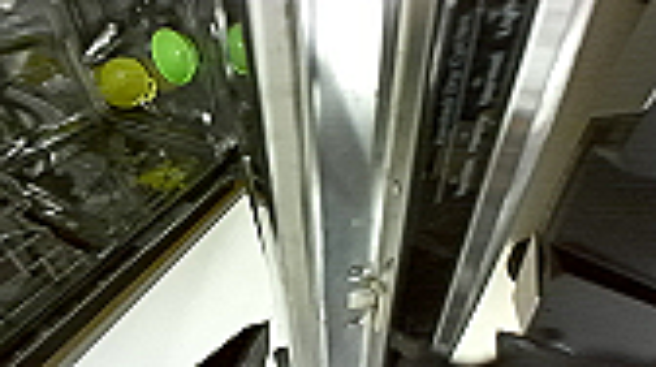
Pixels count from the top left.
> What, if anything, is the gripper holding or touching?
It cannot be determined clearly.
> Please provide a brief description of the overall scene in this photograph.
The photograph is a blurry, tilted close-up dominated by pale metallic strips running from top to bottom. To the left is a dark, cluttered area with shiny surfaces and rounded green and yellow objects, while dark shapes occupy the right side. A plain white surface is visible towards the lower left.
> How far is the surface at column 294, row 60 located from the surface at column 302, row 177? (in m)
They're about 0.047 m apart.
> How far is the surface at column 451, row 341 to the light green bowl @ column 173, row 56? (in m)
Around 0.790 m.
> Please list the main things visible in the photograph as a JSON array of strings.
["pale metallic strips", "rounded green object", "rounded yellow object", "white surface", "dark shapes"]
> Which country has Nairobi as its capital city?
Kenya
